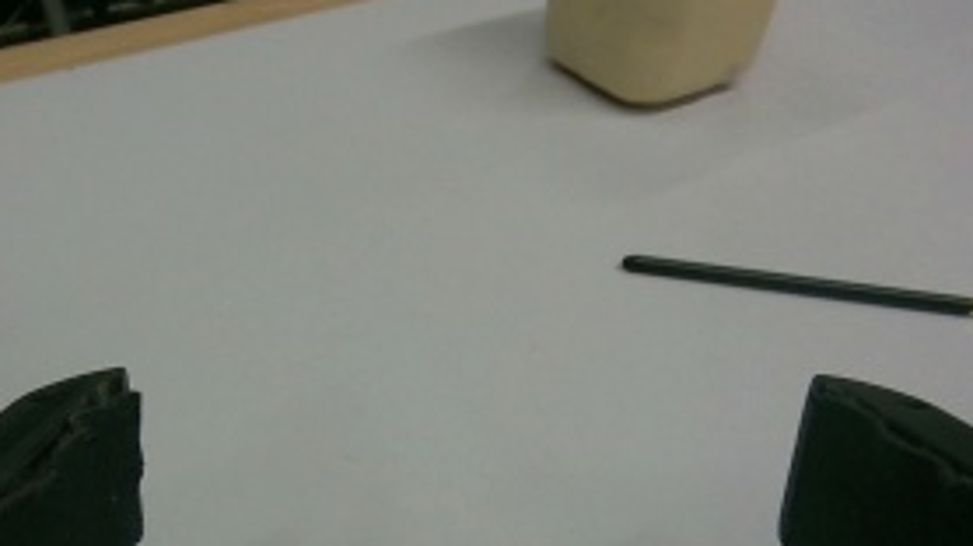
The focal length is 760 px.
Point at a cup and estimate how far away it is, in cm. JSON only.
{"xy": [666, 26], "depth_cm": 32.1}
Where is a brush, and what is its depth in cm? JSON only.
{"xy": [859, 292], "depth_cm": 25.9}
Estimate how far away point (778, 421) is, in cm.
22.2
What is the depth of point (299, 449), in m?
0.216
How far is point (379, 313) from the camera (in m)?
0.256
